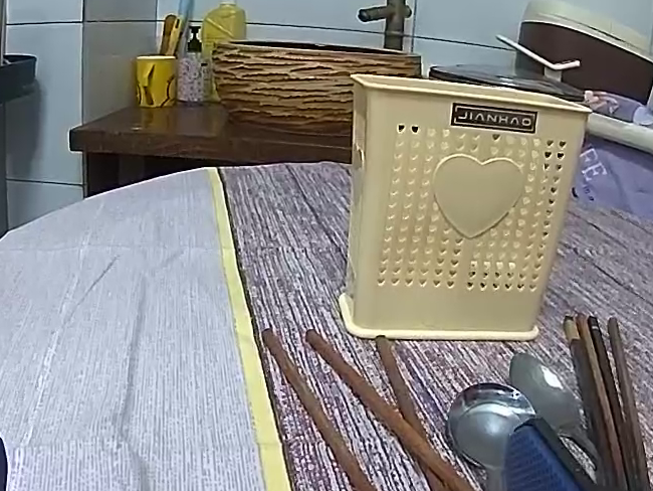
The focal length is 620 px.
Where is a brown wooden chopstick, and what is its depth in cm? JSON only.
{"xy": [344, 457], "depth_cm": 26.7}
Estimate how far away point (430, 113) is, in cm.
32.6
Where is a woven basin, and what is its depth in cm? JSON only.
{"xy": [271, 85], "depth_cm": 98.1}
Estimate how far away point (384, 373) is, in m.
0.340
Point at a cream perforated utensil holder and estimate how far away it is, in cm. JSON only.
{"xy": [461, 175], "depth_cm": 33.9}
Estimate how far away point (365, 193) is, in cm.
35.3
